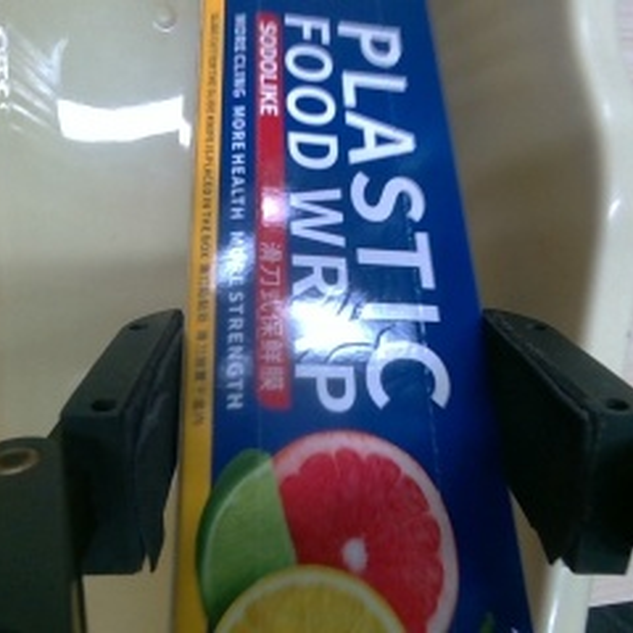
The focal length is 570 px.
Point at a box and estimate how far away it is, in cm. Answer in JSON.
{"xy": [346, 507], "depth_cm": 8.0}
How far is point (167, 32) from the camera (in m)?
0.214
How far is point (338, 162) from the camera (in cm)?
10.0
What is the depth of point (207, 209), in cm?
9.3
